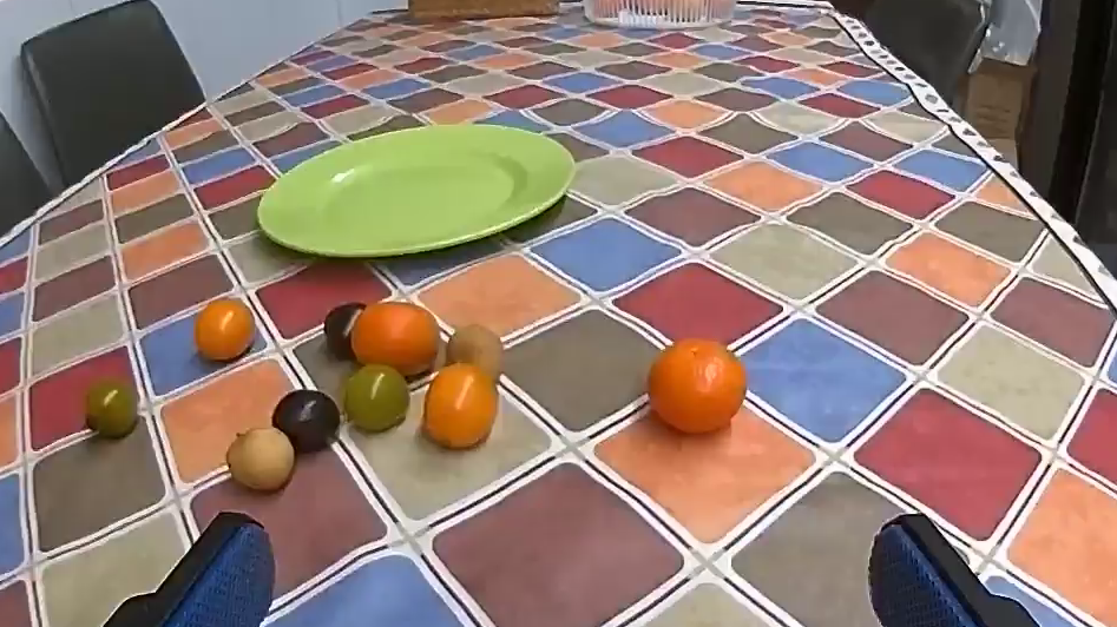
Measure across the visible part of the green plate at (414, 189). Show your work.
Actual span ~ 21.5 cm
Opposite edges: (259, 213), (575, 168)
Apparent span = sqrt((575 - 259)**2 + (213 - 168)**2) = 319 px
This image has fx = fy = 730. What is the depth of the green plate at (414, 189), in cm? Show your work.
Distance = focal length * actual span / apparent span = 730 * 21.5 / 319 = 49.2 cm
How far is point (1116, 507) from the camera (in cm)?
22.7
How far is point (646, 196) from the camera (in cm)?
48.3
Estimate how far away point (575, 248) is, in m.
0.425
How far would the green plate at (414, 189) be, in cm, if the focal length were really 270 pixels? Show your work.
Distance = focal length * actual span / apparent span = 270 * 21.5 / 319 = 18.2 cm
